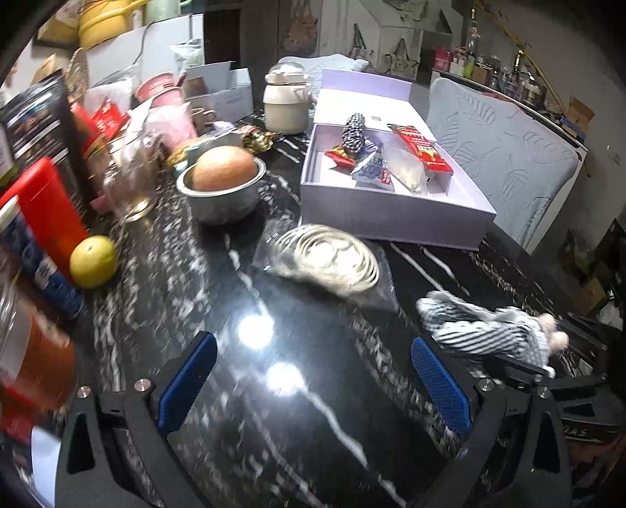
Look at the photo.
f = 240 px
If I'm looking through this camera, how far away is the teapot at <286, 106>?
0.402 m

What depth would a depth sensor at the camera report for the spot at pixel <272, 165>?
0.361 m

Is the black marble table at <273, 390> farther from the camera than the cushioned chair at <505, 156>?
no

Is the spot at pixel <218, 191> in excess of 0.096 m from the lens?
yes

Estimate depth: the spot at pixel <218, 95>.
0.444 m

